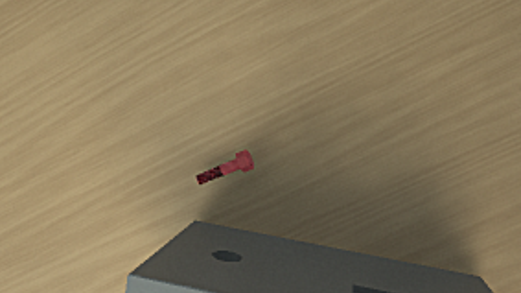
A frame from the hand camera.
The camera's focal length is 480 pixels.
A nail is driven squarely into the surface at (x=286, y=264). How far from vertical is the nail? 90 deg
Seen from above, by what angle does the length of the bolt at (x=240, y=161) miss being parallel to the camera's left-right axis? 23 deg
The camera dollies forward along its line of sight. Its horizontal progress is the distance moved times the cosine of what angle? 80 deg
